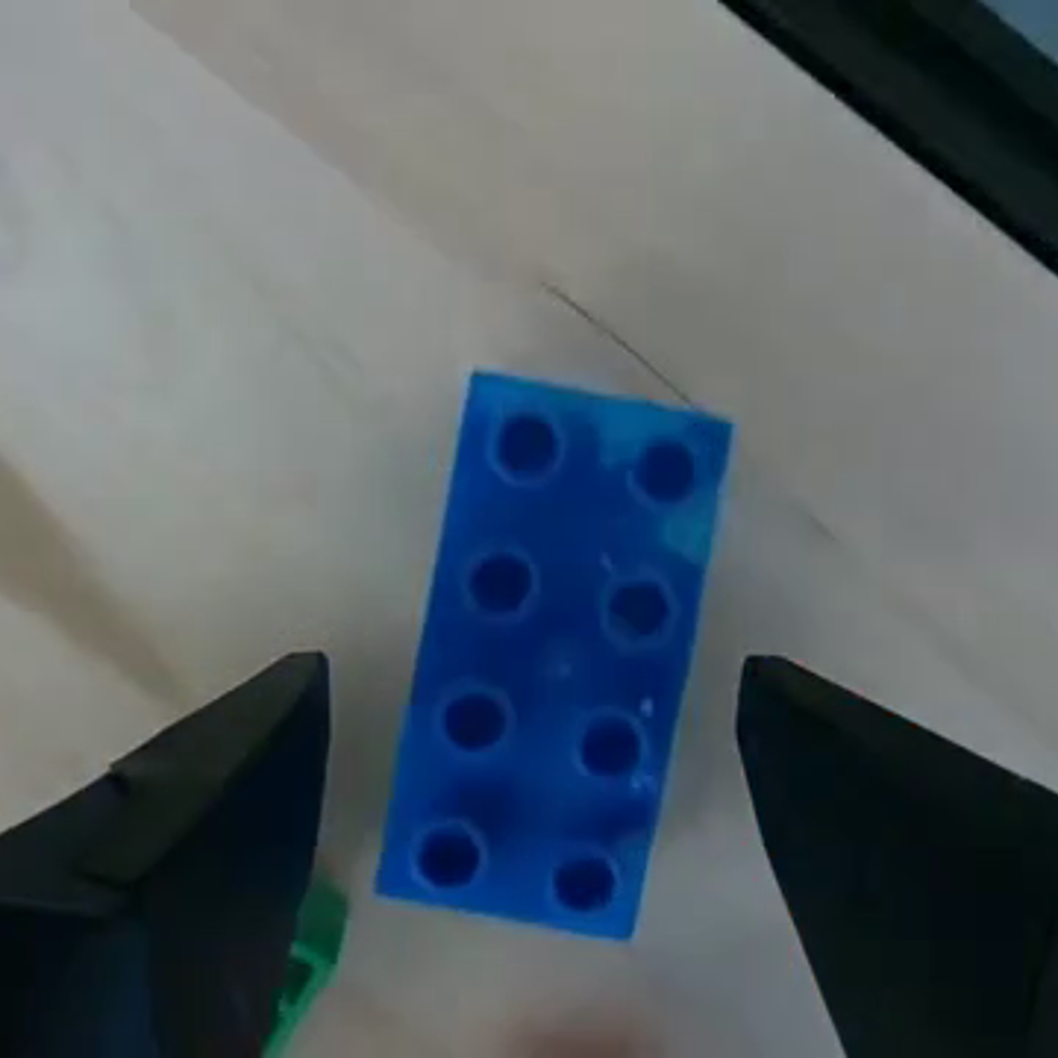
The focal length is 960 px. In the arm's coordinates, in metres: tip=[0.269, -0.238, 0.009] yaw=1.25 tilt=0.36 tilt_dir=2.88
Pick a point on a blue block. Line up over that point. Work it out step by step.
Blue block: at (562, 653)
Going straight down, the gripper lands at: (550, 699)
Error right in the image ≈ 0.002 m
Error up in the image ≈ 0.005 m
Image right, in the arm's axes = (cos(yaw), sin(yaw)) = (cos(1.25), sin(1.25)) = (0.315, 0.949)
Image up, in the arm's axes = (-sin(yaw), cos(yaw)) = (-0.949, 0.315)
Move = error right × image right + error up × image up = 0.002 × (0.315, 0.949) + 0.005 × (-0.949, 0.315) = (-0.004, 0.003) m
Goal = tip + move = (0.269, -0.238) + (-0.004, 0.003) = (0.265, -0.235) m
Length of the move = √((-0.004)² + 0.003²) = 0.005 m
Already lined up (within 0.02 m)? 0.005 < 0.02, so yes
